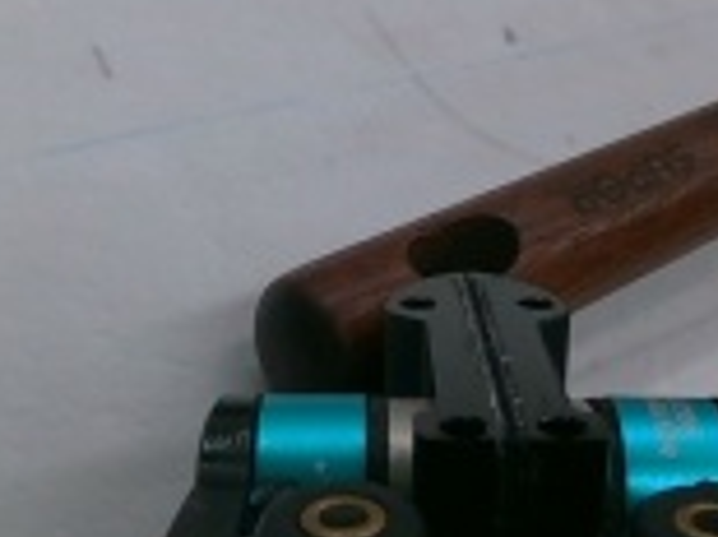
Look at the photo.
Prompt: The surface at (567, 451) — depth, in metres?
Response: 0.072 m

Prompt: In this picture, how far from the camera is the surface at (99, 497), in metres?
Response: 0.100 m

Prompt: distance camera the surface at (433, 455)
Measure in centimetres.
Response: 7.3 cm

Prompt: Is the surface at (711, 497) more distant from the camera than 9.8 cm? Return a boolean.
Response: false

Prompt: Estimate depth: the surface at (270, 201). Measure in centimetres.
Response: 12.8 cm

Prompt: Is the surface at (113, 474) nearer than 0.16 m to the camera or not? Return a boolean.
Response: true

